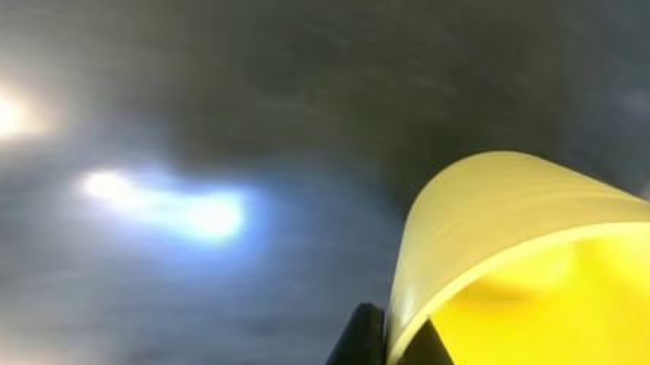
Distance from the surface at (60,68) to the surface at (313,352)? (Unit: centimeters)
About 12.3 centimeters.
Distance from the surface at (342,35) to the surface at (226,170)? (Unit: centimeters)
About 5.3 centimeters.
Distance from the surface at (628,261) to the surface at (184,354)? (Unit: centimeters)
About 14.1 centimeters.
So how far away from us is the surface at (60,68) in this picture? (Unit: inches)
About 5.1 inches from the camera.
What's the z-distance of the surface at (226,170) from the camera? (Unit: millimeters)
Roughly 148 millimeters from the viewpoint.
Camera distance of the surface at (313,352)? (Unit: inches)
Around 7.0 inches.
